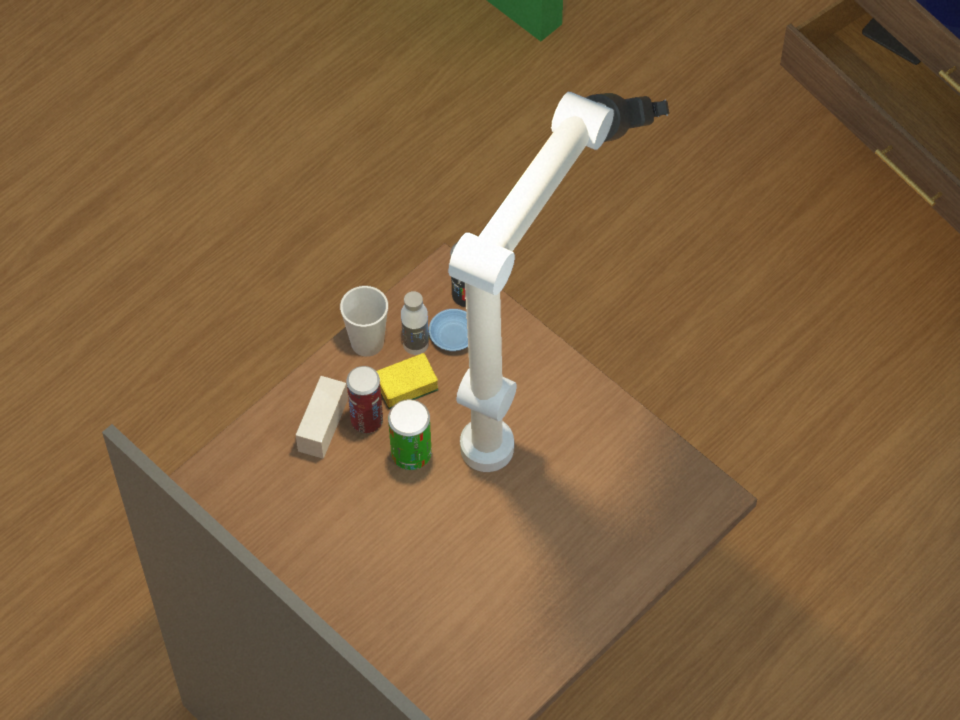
How far away from the viewer does the bottle at (414, 324) sit? No need to be exact.
Answer: 385 cm
What's the range from the camera to pixel (352, 121)? No need to be exact.
Answer: 520 cm
What's the camera's distance to the block at (322, 417)? No need to be exact.
Answer: 381 cm
Tell me the distance from the camera to the sponge at (407, 380). No need to be exact.
Answer: 386 cm
